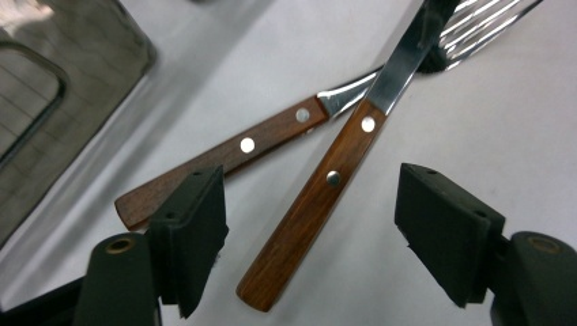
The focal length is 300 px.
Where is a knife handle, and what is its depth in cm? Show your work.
Location: (266, 280)
Edges: (249, 303), (378, 110)
Size in pixels = sqrt((378 - 249)^2 + (303 - 110)^2) = 232 px
Real size: about 9.6 cm
Distance = focal length * real size / size in pixels = 300 * 9.6 / 232 = 12.4 cm
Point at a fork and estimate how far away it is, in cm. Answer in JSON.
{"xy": [482, 16], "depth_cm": 14.1}
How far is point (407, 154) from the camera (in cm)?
13.3
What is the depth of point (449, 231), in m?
0.072
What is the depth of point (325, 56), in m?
0.139
